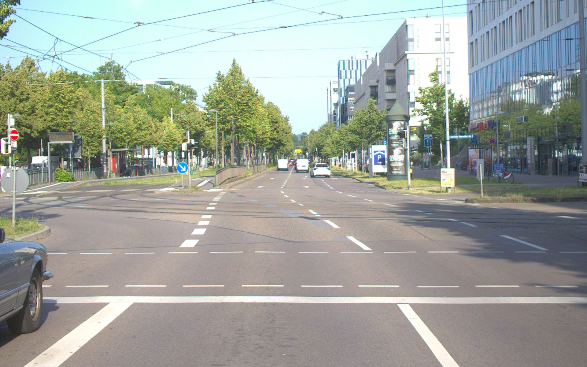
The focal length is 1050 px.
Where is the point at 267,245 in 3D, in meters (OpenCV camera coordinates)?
(-0.41, 1.16, 18.50)

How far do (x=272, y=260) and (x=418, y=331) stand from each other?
259 inches

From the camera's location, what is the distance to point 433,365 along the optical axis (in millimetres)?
7914

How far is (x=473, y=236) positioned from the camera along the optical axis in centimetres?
2035

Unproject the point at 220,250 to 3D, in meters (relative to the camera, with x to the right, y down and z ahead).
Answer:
(-1.21, 1.19, 17.81)

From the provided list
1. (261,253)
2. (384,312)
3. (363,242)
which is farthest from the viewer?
(363,242)

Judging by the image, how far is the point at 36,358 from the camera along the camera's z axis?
810 cm

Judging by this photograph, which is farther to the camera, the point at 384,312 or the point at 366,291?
the point at 366,291

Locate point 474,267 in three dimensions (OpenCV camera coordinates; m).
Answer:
(2.63, 1.25, 15.07)

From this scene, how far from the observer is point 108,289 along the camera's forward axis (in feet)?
41.4

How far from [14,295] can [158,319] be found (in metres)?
2.44

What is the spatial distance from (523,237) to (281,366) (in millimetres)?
12984

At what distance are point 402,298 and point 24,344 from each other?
471 cm

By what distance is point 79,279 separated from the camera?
44.9ft

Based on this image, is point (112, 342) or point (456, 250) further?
point (456, 250)

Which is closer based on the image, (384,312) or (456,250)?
(384,312)

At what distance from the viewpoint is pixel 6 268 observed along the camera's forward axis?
26.1ft

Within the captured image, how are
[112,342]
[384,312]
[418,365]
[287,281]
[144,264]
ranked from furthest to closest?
[144,264], [287,281], [384,312], [112,342], [418,365]

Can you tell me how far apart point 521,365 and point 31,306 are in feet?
13.2

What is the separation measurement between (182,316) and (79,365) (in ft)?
8.53

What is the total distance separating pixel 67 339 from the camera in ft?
29.4

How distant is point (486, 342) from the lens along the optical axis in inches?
354

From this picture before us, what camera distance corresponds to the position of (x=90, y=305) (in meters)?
11.1
